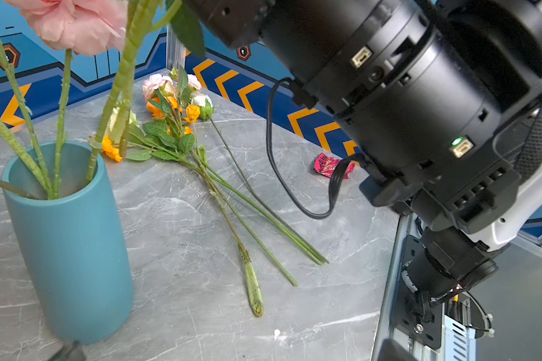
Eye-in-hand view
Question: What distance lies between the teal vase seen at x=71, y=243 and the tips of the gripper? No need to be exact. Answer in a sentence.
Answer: That's about 194 millimeters.

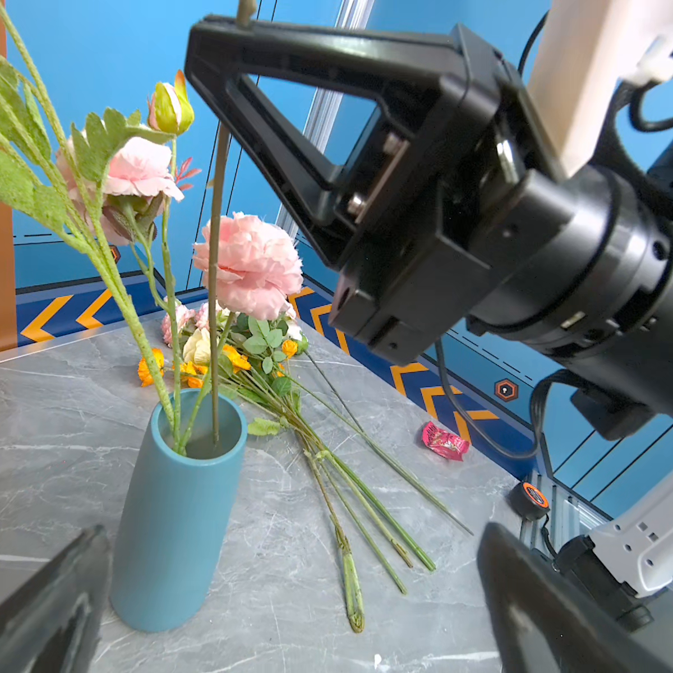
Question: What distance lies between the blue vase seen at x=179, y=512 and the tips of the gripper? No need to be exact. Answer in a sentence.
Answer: That's about 207 millimeters.

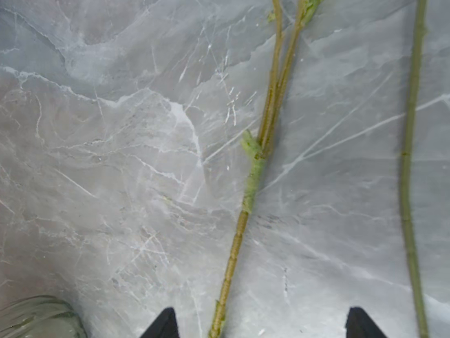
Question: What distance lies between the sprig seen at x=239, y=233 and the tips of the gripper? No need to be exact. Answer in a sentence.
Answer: That's about 83 millimeters.

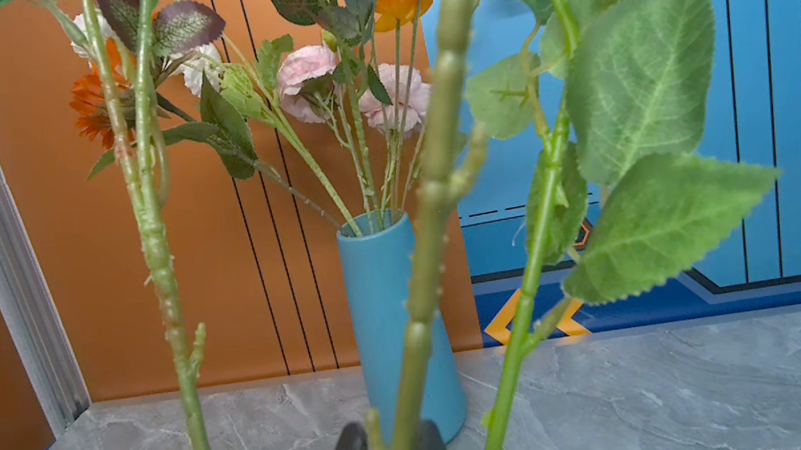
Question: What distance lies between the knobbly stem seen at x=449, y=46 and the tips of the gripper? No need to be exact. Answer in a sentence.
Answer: That's about 72 millimeters.

